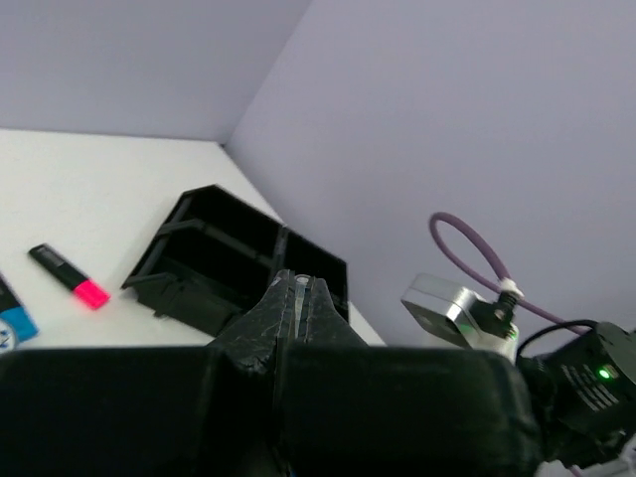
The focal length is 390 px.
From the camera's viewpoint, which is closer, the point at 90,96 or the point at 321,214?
the point at 90,96

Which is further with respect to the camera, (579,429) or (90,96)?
(90,96)

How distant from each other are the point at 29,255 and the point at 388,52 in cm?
65.8

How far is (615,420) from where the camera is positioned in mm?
230

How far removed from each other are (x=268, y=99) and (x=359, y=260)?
0.41 m

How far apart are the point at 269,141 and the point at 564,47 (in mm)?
580

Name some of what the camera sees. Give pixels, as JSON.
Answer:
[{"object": "thin clear pen", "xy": [299, 291]}]

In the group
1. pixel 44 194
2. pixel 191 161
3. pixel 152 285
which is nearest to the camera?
pixel 152 285

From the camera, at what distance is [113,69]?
61.5 centimetres

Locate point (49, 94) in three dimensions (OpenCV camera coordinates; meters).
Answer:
(-0.404, -0.221, 0.579)

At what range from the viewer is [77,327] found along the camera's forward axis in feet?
1.44

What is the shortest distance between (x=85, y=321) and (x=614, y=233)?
2.459 ft

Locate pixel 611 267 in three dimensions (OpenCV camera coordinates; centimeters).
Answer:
(46.1, 4.1, 60.5)

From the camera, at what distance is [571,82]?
1.935 ft

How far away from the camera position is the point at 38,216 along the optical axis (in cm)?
50.5

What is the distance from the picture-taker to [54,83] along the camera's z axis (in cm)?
57.2

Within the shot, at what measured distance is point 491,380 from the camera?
0.106 feet

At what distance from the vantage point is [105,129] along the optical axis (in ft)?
2.28
